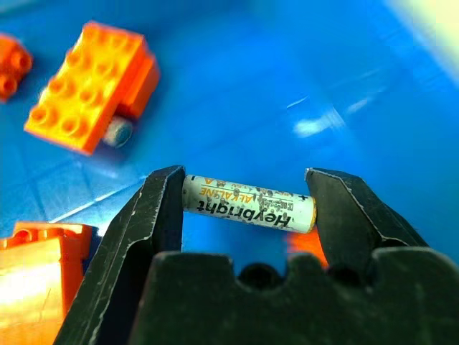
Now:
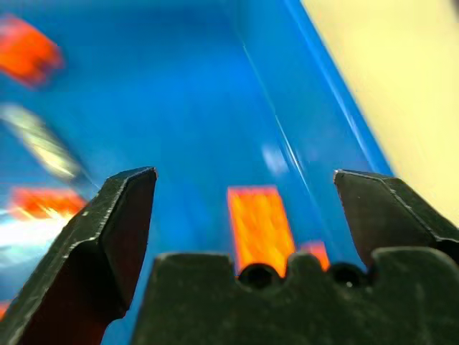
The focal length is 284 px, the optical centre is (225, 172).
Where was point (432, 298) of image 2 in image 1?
on the gripper
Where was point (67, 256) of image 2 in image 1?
on the gripper
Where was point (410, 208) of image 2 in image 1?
on the gripper
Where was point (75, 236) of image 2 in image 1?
on the gripper
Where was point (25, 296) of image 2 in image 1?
on the gripper
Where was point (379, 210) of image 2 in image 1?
on the gripper
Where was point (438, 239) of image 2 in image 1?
on the gripper
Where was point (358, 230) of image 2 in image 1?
on the gripper
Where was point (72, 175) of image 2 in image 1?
moved
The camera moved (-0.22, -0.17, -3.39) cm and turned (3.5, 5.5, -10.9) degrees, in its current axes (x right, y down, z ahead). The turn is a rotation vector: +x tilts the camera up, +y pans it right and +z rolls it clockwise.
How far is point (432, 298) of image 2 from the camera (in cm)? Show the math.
Match in image 1: it moves with the camera, so can't triangulate
Depth by eye ≈ 4.8 cm
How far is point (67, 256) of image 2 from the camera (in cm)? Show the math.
Match in image 1: it moves with the camera, so can't triangulate
Depth by eye ≈ 5.4 cm
